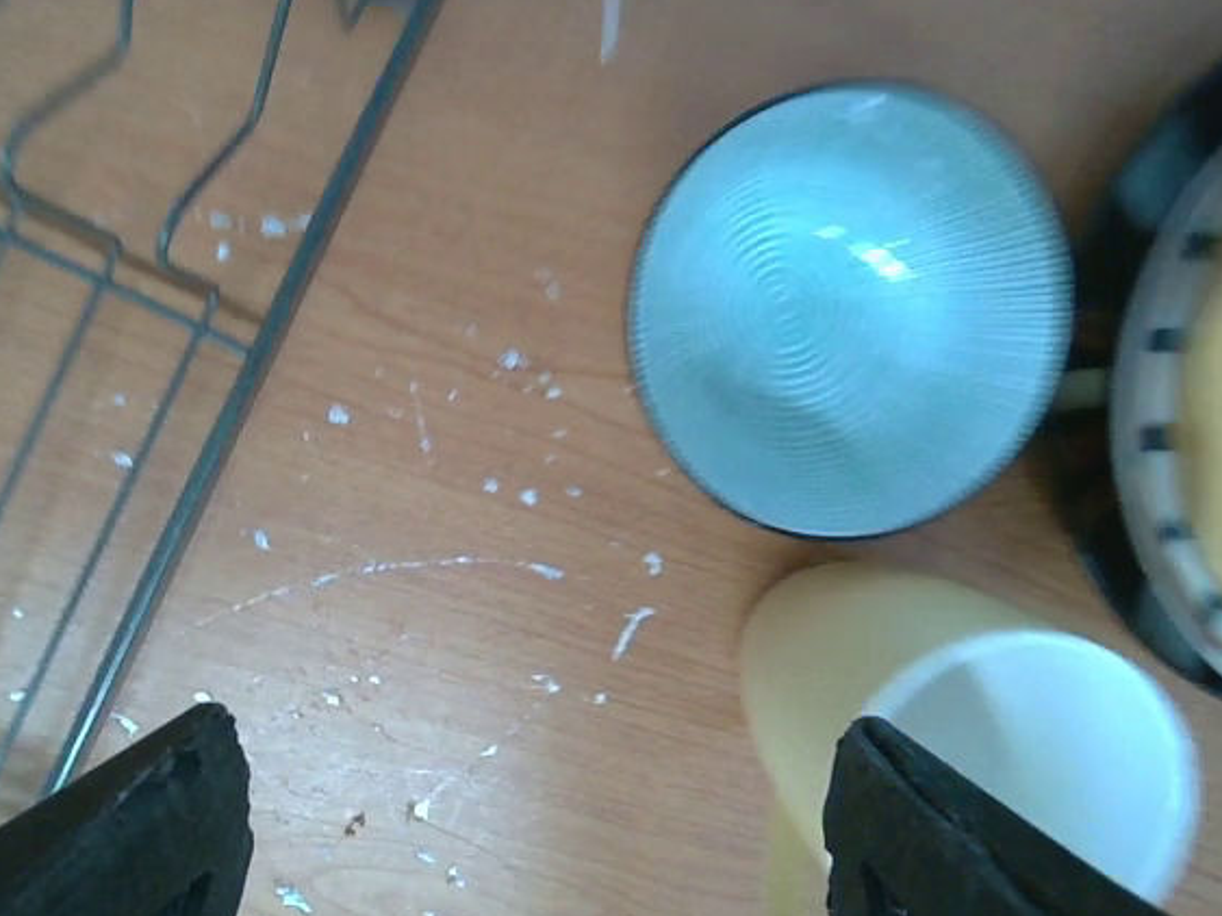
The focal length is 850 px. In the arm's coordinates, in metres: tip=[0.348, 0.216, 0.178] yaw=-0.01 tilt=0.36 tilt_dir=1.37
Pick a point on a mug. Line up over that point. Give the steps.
Mug: pixel (1032, 708)
Where the gripper would land: (506, 488)
Error right in the picture ~ 0.139 m
Error up in the picture ~ -0.054 m
Picture right, in the arm's axes = (cos(yaw), sin(yaw)) = (cos(-0.01), sin(-0.01)) = (1.000, -0.010)
Picture up, in the arm's axes = (-sin(yaw), cos(yaw)) = (0.010, 1.000)
Move = error right * picture right + error up * picture up = 0.139 * (1.000, -0.010) + (-0.054) * (0.010, 1.000) = (0.138, -0.055) m
New position = tip + move = (0.348, 0.216) + (0.138, -0.055) = (0.486, 0.161) m
Length of the move = sqrt(0.138**2 + (-0.055)**2) = 0.149 m
Already lined up (within 0.02 m)? 0.149 >= 0.02, so no
